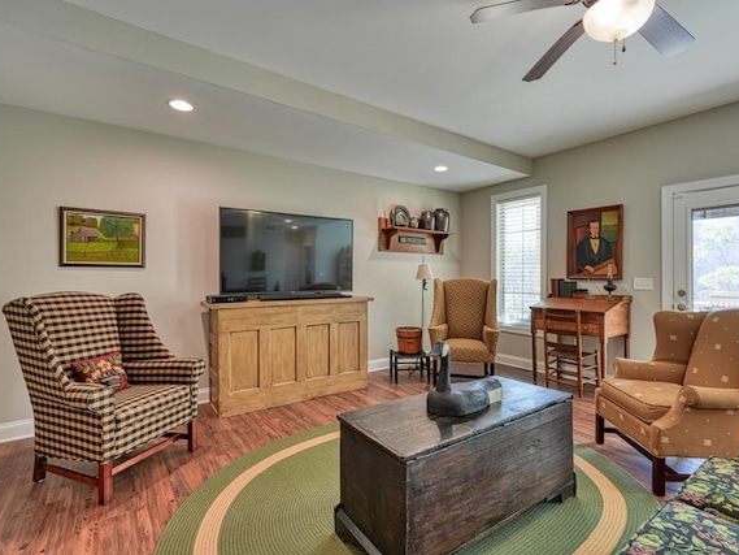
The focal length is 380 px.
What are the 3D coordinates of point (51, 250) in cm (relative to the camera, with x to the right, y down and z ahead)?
(-238, -20, 285)

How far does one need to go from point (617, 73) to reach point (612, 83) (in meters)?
0.15

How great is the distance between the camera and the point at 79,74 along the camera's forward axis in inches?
90.2

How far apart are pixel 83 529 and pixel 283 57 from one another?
9.18 feet

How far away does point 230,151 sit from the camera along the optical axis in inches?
143

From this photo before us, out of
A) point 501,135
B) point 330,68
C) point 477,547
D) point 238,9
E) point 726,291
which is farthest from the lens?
point 501,135

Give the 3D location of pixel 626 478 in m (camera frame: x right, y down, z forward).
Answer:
(1.48, 1.16, 2.13)

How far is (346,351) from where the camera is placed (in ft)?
12.7

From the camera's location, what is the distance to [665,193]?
3426 millimetres

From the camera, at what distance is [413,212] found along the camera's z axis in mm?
5009

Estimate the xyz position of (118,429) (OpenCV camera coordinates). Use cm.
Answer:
(-134, 82, 204)

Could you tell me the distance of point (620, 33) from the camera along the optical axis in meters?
1.54

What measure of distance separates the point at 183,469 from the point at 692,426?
290 centimetres

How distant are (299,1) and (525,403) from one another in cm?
233

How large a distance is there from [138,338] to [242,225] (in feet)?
4.25

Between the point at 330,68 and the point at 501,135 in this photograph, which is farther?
the point at 501,135

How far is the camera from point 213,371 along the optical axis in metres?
3.34

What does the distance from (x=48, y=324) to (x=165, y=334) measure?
1093mm

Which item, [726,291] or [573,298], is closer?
[726,291]

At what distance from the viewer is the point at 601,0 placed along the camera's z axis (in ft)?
4.82

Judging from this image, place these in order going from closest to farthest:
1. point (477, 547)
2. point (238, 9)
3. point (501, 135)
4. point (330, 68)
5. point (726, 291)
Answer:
1. point (477, 547)
2. point (238, 9)
3. point (330, 68)
4. point (726, 291)
5. point (501, 135)

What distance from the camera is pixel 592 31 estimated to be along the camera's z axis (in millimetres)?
1567

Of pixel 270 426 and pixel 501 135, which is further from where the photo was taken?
pixel 501 135
